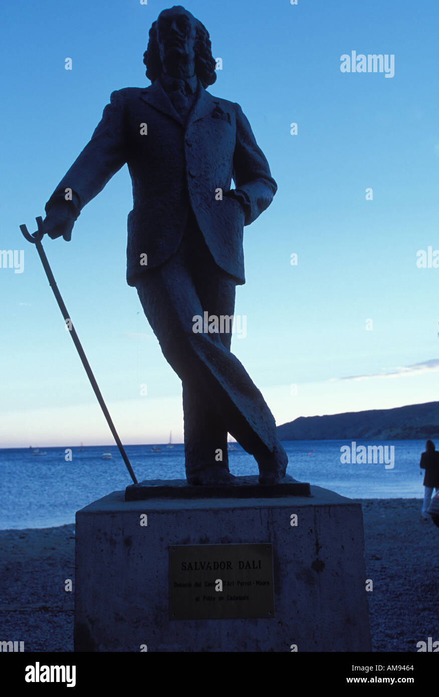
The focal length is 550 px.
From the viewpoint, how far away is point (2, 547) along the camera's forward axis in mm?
10086

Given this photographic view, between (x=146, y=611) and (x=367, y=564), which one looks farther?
(x=367, y=564)

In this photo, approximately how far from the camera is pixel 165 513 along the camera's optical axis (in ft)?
8.29

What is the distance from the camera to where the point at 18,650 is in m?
4.61

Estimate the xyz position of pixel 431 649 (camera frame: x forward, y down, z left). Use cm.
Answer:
(436, 238, -168)

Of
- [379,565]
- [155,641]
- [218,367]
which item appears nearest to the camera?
[155,641]

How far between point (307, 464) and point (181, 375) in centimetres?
6144

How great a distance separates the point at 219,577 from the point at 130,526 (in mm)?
462

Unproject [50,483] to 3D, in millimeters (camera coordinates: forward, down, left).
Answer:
(43469, 10617, 13346)

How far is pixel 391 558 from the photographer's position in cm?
803

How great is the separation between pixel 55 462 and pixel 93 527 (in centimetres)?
8230

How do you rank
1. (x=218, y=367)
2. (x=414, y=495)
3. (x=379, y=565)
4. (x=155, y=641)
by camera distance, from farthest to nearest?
(x=414, y=495) > (x=379, y=565) > (x=218, y=367) > (x=155, y=641)

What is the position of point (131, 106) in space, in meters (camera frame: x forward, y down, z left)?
(3.40, -1.49, 0.55)

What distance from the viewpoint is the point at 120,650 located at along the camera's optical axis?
2.40m

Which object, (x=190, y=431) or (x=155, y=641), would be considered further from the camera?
(x=190, y=431)

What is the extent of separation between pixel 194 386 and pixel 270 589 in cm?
116

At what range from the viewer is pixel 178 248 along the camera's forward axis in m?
3.17

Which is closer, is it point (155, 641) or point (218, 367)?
point (155, 641)

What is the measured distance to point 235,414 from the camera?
9.80ft

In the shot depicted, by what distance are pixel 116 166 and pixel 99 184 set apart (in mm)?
200

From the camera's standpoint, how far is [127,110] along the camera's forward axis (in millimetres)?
3404

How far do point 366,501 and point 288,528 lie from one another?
47.7 feet

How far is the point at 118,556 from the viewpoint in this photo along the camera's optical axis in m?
2.47
